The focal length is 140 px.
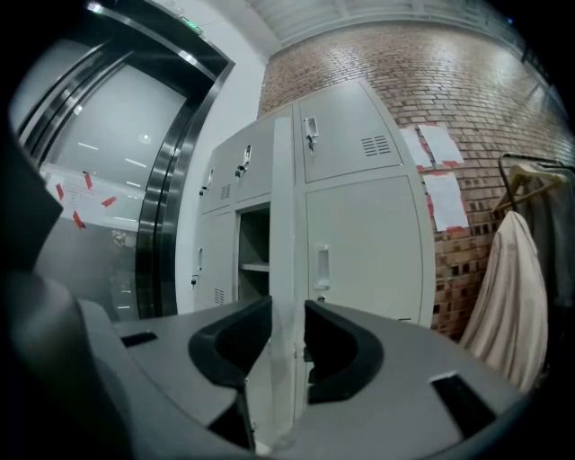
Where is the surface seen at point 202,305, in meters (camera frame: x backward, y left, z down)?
(-0.535, 0.405, 0.370)

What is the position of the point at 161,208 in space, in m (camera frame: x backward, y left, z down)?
(-0.583, 0.694, -0.105)

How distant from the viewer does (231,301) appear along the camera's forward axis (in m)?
0.445

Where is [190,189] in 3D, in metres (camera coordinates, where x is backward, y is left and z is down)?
(-0.650, 0.546, -0.218)

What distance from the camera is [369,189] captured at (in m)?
0.287

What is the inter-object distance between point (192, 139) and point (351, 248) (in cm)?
100.3

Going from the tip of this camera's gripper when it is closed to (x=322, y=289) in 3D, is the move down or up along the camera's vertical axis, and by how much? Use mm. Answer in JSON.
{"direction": "down", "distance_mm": 96}

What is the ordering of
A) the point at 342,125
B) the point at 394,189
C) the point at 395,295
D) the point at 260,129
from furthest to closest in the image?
the point at 260,129, the point at 342,125, the point at 394,189, the point at 395,295

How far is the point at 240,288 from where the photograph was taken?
0.489 metres

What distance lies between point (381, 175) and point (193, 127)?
41.06 inches

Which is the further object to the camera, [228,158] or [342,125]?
[228,158]

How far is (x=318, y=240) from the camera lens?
33.0cm

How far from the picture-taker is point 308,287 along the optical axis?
0.321 m

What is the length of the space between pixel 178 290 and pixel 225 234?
0.418m

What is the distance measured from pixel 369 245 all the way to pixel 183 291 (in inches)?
32.26

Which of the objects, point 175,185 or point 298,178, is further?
point 175,185

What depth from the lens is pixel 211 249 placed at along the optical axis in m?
0.549

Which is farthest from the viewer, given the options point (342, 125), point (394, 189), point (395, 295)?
point (342, 125)

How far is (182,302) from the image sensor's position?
53.8 centimetres

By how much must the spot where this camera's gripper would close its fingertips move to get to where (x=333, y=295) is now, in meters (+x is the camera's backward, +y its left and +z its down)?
(-0.183, -0.116, 0.105)

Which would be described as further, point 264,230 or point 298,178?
point 264,230

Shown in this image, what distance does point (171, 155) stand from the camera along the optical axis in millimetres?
691

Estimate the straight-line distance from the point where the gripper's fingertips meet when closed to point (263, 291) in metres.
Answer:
0.598

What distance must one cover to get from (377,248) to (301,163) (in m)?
0.318

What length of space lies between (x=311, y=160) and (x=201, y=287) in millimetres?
707

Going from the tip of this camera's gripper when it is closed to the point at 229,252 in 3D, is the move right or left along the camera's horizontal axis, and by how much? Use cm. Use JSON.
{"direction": "left", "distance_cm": 21.1}

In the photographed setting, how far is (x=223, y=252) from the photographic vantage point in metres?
0.505
